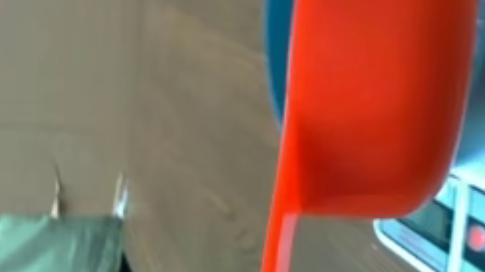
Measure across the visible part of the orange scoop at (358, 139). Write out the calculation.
Physical span ≈ 2.9 cm
Edge pixels: (283, 130), (454, 151)
Apparent span = sqrt((454 - 283)^2 + (151 - 130)^2) = 172 px
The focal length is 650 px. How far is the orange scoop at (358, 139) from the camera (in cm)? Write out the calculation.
Distance = focal length * physical span / apparent span = 650 * 2.9 / 172 = 11.0 cm
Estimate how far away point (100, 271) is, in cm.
128.6
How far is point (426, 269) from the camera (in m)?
0.35
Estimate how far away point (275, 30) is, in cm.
32.6
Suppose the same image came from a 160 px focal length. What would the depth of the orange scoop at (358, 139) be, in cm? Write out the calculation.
Distance = focal length * physical span / apparent span = 160 * 2.9 / 172 = 2.7 cm
